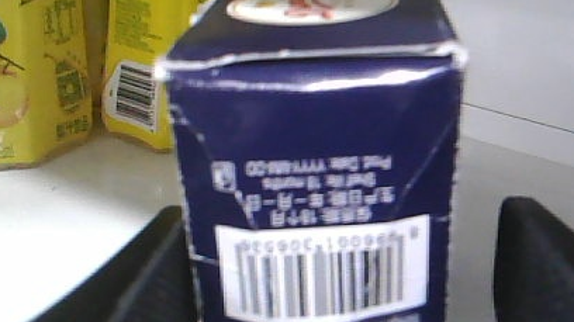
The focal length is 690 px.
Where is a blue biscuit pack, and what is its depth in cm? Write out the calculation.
Position in the image: (313, 80)
Edges: (183, 183), (452, 183)
Apparent size = 452 - 183 = 269 px
Real size ≈ 3.8 cm
Depth = focal length · real size / apparent size = 690 · 3.8 / 269 = 9.7 cm
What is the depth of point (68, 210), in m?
0.28
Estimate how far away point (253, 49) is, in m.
0.10
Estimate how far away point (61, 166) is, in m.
0.31
